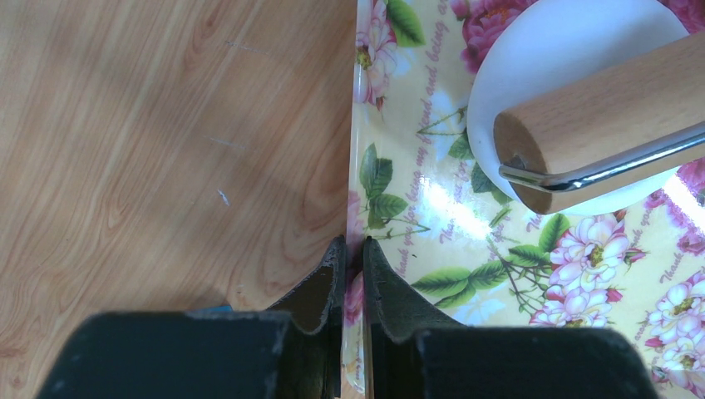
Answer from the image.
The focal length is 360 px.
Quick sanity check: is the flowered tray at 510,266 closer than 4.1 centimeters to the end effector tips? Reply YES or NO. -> NO
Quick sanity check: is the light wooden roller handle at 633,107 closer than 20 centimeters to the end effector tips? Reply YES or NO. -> YES
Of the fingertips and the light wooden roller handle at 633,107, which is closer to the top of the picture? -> the light wooden roller handle at 633,107
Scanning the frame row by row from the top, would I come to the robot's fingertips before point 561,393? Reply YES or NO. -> YES
